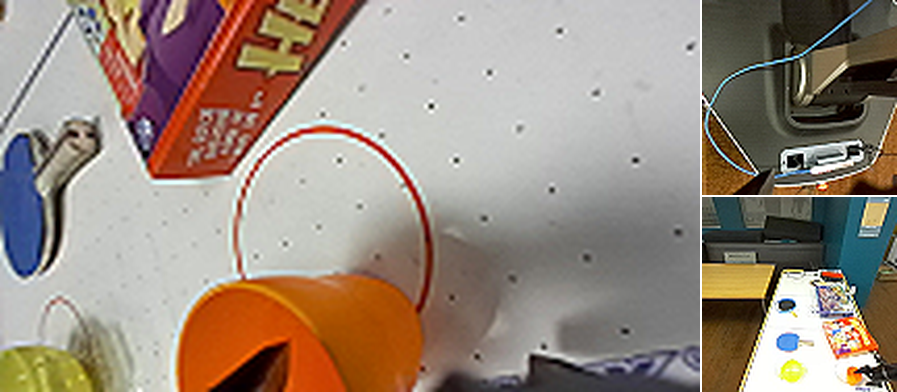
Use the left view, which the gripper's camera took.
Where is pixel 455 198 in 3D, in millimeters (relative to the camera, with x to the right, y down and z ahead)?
(43, 1, 153)

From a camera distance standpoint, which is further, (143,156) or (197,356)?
(143,156)

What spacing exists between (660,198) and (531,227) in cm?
3.8

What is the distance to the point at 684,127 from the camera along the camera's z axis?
0.113 metres

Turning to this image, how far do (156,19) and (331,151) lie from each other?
0.335 ft

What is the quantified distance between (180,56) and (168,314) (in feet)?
0.626

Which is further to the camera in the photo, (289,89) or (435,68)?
(289,89)

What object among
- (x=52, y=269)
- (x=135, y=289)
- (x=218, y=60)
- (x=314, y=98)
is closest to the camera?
(x=218, y=60)

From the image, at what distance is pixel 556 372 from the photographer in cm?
8.0

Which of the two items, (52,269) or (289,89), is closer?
(289,89)

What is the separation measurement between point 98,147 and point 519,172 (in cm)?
33.4

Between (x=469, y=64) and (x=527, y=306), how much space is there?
95 mm

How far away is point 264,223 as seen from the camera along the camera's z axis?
0.215m

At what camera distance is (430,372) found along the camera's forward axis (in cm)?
16.1

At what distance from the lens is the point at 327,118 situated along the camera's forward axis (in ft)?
0.616

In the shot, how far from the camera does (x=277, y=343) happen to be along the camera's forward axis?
4.19 inches

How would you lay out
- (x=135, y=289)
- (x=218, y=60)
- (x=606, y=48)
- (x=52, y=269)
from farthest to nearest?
(x=52, y=269) → (x=135, y=289) → (x=218, y=60) → (x=606, y=48)

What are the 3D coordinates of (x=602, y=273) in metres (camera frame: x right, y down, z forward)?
(0.085, 0.026, 0.126)

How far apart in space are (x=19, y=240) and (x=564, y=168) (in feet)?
1.699

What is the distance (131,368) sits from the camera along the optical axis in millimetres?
304

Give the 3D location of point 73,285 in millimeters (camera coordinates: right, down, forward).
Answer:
(-265, 86, 360)

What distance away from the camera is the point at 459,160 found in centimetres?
15.2

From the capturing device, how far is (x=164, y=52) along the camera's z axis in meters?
0.173
